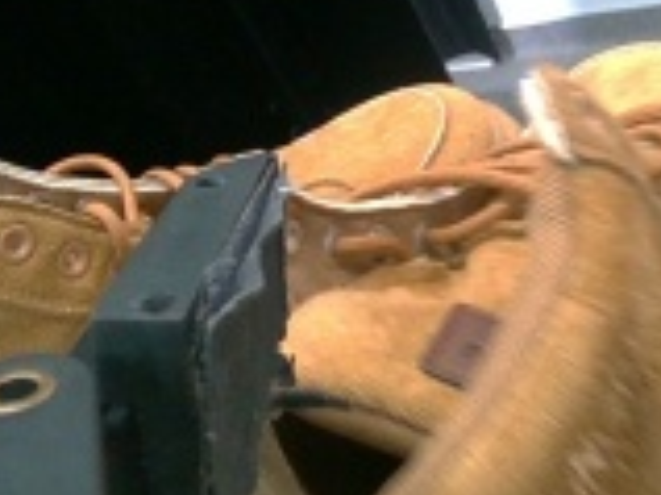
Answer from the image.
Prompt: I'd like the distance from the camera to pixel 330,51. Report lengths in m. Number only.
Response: 1.500

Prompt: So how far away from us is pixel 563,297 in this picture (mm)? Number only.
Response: 124

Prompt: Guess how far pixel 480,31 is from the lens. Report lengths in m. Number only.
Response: 1.918

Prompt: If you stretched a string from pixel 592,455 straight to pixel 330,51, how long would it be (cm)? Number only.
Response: 142.8

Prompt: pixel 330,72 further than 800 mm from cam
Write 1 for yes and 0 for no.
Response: 1

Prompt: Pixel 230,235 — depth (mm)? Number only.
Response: 87

